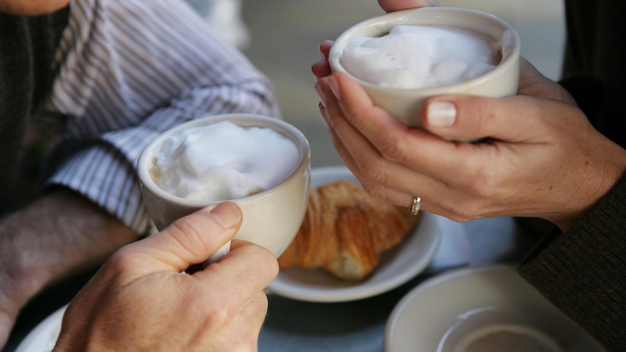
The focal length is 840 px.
How long do you think the coffee cup rim seen at column 240, row 122 is?
A) 2.3 centimetres
B) 10.1 centimetres
C) 21.3 centimetres
D) 4.8 centimetres
B

Tell me the distance between the croissant seen at column 347, row 232 and the coffee cup rim seen at column 240, row 122.
A) 36.4 centimetres
B) 7.6 centimetres
C) 16.6 centimetres
C

Can you tell me whether the coffee cup rim seen at column 240, row 122 or the white plate seen at column 382, row 275 is closer to the camera?
A) the white plate
B) the coffee cup rim
B

Work out how far the croissant is from the camera's viewpoint.
A) 114.1 centimetres
B) 35.8 centimetres
C) 63.9 centimetres
D) 20.1 centimetres
C

